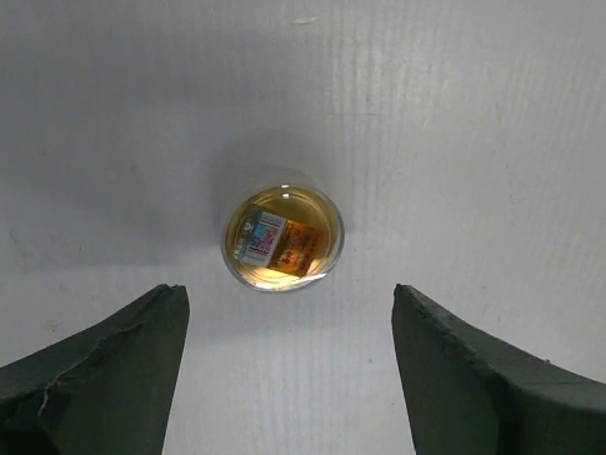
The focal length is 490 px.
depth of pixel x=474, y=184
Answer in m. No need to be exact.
0.18 m
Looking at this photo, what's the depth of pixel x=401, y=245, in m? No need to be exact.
0.18 m
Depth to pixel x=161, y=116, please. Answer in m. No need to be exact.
0.15 m
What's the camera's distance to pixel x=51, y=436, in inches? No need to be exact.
3 in
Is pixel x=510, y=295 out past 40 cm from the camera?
No
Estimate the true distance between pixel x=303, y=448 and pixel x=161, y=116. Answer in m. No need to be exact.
0.15 m
